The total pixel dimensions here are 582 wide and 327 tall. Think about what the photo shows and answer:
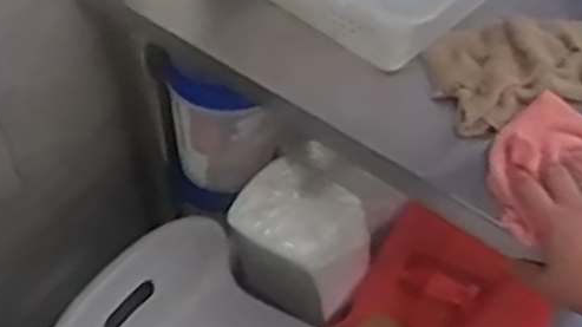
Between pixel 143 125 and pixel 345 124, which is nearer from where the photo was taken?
pixel 345 124

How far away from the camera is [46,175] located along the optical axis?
1047 mm

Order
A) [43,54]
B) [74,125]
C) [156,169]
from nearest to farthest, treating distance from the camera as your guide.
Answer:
[43,54], [74,125], [156,169]

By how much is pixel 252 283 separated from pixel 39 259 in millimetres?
318

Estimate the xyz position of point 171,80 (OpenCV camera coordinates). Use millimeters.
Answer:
(-148, -102, 1026)

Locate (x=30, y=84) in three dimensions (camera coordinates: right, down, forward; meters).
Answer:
(-0.300, -0.091, 0.938)

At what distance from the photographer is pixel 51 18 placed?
2.994 ft

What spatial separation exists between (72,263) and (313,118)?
57.8 centimetres

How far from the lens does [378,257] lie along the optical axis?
1.320 meters

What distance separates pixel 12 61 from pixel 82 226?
34.4cm

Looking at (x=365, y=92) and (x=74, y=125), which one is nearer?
(x=365, y=92)

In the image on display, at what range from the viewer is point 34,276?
116.6 centimetres

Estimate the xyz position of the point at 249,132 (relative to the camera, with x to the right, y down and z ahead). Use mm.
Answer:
(-53, -39, 1058)

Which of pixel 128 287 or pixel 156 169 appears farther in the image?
pixel 156 169

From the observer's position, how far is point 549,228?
0.675 m

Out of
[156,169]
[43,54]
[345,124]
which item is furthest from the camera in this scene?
[156,169]

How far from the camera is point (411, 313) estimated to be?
1233 millimetres

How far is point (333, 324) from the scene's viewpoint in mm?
1220

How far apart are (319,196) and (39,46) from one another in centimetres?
40.5

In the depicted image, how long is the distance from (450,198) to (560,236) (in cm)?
9.9

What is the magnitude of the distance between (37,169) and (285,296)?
439mm

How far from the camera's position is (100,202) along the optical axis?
1.171 m

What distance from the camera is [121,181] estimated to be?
117.8 cm
